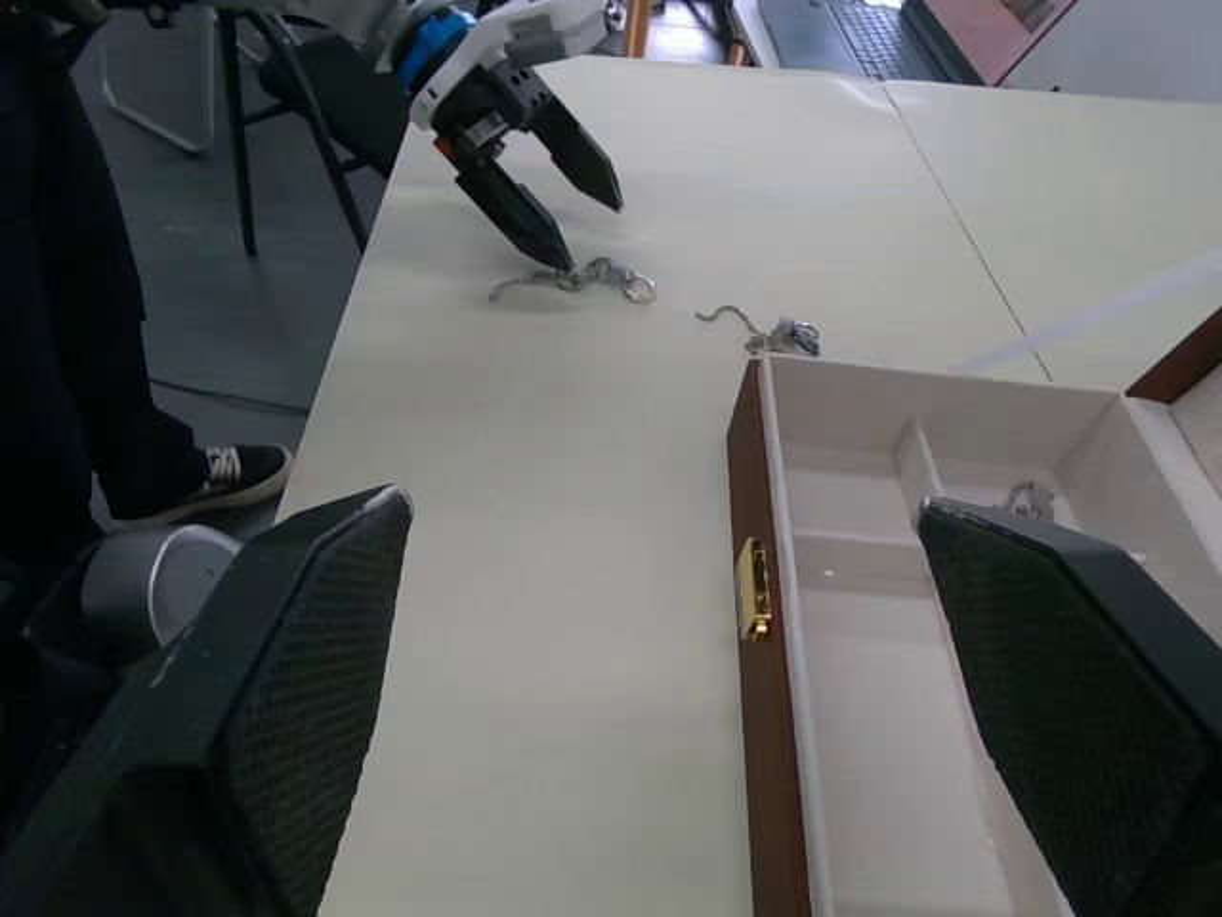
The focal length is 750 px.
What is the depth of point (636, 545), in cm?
31.6
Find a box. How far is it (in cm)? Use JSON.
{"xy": [825, 545], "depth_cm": 30.1}
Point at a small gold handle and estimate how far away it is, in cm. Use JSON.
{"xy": [753, 562], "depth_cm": 26.6}
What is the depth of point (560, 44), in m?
0.356
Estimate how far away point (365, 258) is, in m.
0.432
